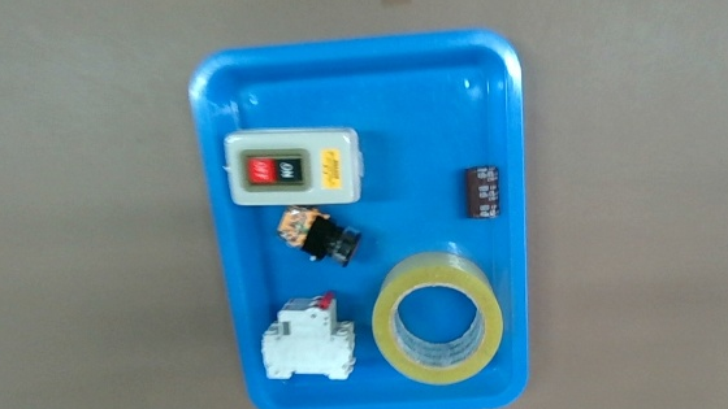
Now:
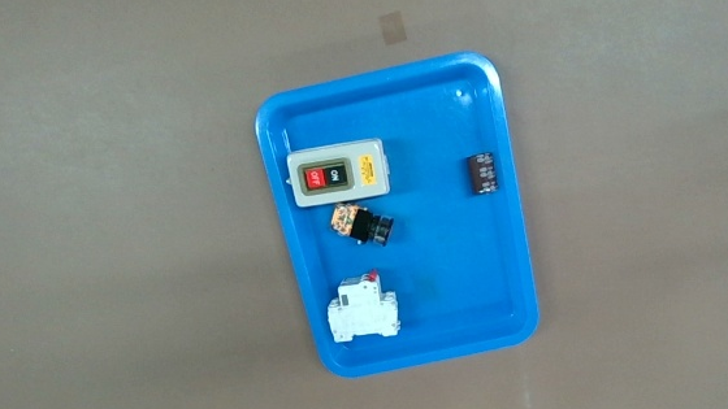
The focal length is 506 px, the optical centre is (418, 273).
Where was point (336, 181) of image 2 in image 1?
[288, 178]
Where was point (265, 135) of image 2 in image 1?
[203, 104]
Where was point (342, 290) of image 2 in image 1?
[284, 315]
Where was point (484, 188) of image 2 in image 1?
[482, 212]
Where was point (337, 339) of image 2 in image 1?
[270, 375]
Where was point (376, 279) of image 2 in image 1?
[330, 306]
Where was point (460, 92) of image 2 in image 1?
[469, 83]
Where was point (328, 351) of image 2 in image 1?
[258, 384]
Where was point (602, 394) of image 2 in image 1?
out of view
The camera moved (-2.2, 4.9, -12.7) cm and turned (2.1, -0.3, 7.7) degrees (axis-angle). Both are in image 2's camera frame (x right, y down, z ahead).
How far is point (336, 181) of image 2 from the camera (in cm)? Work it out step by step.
Same point in image 1: (288, 178)
Lens distortion: small
Without the rotation = (288, 178) rotated by (-2.1, 0.3, -7.7) degrees = (281, 215)
Shift in x = 281 - 336 = -55 px
Pixels from centre = 281 - 418 = -137 px
Depth = (focal length × move right - pixels from centre × move ahead) / shift = (506 × (-2.2) - (-137) × (-12.7)) / (-55) = (-1113.2 - 1739.9) / (-55) = -2853.1 / (-55) = 51.9 cm
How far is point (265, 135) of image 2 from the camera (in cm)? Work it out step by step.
Same point in image 1: (203, 104)
Lens distortion: small
Without the rotation = (203, 104) rotated by (-2.1, 0.3, -7.7) degrees = (189, 154)
Shift in x = 189 - 265 = -76 px
Pixels from centre = 189 - 418 = -229 px
Depth = (focal length × move right - pixels from centre × move ahead) / shift = (506 × (-2.2) - (-229) × (-12.7)) / (-76) = (-1113.2 - 2908.3) / (-76) = -4021.5 / (-76) = 52.9 cm
